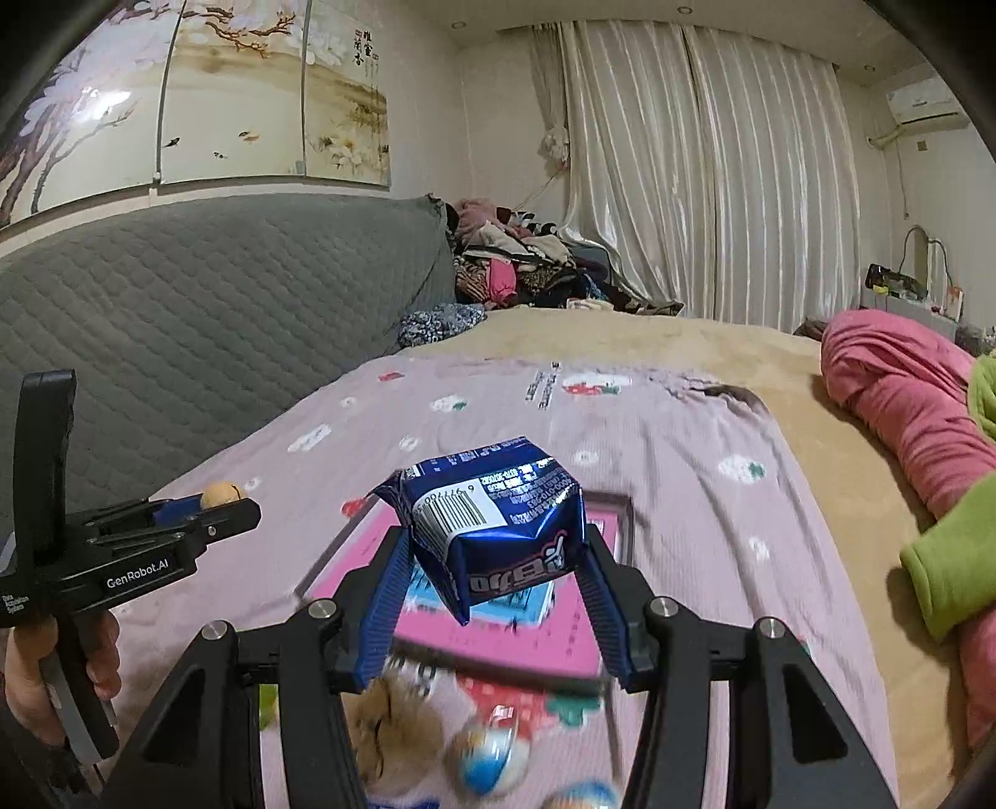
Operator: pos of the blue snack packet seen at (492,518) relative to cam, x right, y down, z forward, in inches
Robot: 0.0, 0.9, 4.1
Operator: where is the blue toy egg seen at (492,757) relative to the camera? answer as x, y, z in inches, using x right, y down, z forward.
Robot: 0.0, 7.6, 6.6
